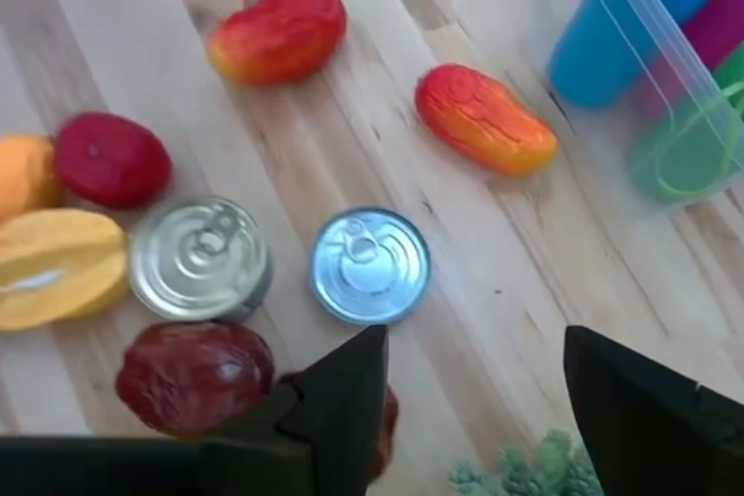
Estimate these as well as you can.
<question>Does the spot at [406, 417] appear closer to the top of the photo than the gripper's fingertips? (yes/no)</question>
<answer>No</answer>
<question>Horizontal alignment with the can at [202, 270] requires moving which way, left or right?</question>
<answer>Left</answer>
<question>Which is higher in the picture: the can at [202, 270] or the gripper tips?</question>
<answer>The can at [202, 270]</answer>
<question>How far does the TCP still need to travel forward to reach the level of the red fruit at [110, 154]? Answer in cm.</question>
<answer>21.4 centimeters</answer>
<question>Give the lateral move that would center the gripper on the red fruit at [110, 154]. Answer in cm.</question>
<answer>Left 22.1 centimeters</answer>
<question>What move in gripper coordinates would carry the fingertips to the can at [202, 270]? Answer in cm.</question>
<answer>Left 16.2 centimeters, down 5.6 centimeters, forward 19.0 centimeters</answer>
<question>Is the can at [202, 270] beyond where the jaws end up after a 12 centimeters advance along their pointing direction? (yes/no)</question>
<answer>Yes</answer>
